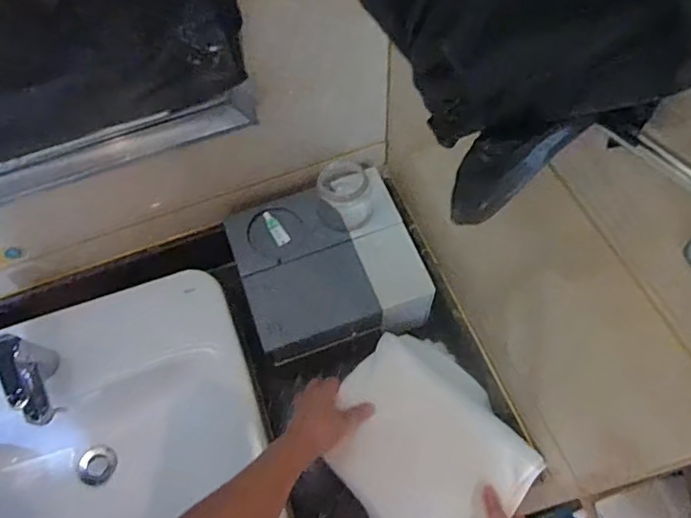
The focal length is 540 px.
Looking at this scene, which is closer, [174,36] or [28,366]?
[174,36]

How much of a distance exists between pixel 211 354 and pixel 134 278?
0.631ft

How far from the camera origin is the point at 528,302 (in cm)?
78.6

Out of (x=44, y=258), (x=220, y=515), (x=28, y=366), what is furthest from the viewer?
(x=44, y=258)

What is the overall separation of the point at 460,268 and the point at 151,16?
540mm

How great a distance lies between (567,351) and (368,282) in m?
0.285

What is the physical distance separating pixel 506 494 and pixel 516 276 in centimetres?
30.2

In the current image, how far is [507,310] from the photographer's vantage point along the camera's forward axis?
80.0cm

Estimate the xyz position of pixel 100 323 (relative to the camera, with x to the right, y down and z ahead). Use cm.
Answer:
(-36.4, 9.6, 79.9)

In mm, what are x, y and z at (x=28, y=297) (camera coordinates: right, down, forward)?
(-488, 60, 824)

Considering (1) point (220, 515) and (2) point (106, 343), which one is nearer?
(1) point (220, 515)

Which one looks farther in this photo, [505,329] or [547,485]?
[505,329]

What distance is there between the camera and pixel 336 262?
0.788m

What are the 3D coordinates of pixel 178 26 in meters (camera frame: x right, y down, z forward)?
(-0.160, -0.222, 0.523)

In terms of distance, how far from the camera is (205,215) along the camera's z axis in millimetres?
802

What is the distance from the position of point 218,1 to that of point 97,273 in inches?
19.21

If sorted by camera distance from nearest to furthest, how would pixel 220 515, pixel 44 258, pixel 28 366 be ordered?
1. pixel 220 515
2. pixel 28 366
3. pixel 44 258

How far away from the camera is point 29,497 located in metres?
0.768

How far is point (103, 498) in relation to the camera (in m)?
0.801

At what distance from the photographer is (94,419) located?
2.648 feet

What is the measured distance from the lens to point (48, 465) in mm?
783

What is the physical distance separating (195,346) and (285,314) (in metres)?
0.149

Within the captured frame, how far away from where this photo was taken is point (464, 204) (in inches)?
12.38
